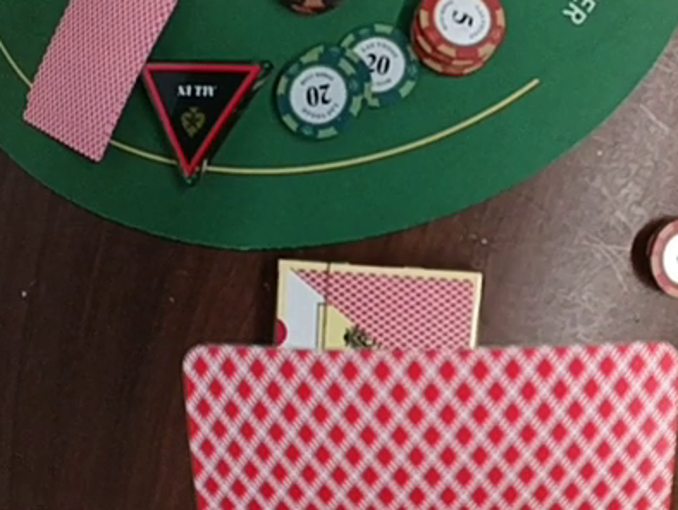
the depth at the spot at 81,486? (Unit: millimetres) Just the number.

296

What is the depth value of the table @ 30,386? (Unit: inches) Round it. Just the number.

12

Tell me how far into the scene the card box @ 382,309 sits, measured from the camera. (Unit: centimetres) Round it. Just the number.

25

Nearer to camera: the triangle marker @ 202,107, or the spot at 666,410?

spot at 666,410

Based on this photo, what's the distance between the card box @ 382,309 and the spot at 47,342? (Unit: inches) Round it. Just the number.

7

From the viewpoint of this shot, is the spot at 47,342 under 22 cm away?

No.

